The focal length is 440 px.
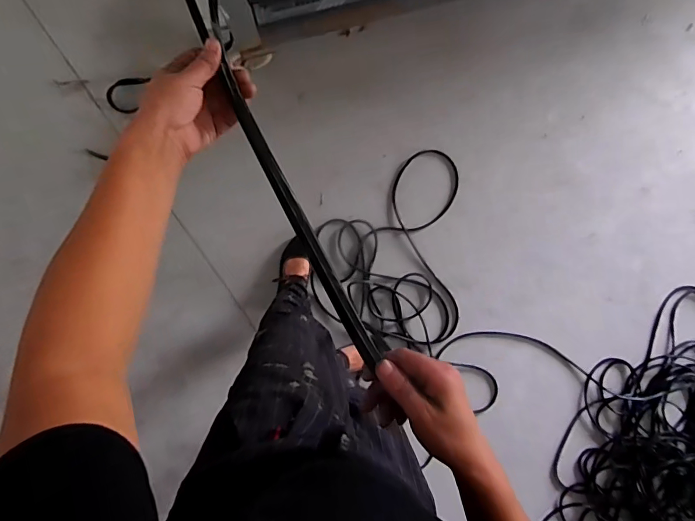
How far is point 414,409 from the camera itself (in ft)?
1.246

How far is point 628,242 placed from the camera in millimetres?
1434

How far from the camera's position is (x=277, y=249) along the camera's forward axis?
137.7 cm

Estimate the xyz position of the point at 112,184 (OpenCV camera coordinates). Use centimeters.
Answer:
(-20.6, -6.7, 40.8)

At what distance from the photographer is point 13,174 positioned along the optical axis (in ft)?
4.542

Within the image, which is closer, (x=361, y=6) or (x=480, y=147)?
(x=361, y=6)

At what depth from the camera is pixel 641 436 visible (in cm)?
143.5

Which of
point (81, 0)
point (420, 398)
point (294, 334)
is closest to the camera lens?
point (420, 398)

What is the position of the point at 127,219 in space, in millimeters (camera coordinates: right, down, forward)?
(-192, -36, 407)

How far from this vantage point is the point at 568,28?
4.472 feet

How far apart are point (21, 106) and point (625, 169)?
75.30 inches

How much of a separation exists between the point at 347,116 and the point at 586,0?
33.67 inches

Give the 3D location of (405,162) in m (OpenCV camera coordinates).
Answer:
(0.187, -0.311, 1.390)

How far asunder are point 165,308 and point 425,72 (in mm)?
1088

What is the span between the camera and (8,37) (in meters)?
1.364

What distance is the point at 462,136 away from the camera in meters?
1.417

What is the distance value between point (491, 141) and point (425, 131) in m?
0.236

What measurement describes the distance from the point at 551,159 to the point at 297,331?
108.5 centimetres

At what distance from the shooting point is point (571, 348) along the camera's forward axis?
4.777 ft

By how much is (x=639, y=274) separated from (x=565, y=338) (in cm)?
34.4

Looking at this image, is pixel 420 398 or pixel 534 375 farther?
pixel 534 375

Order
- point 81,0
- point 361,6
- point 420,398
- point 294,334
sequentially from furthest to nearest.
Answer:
1. point 81,0
2. point 361,6
3. point 294,334
4. point 420,398

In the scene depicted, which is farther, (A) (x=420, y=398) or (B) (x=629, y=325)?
(B) (x=629, y=325)
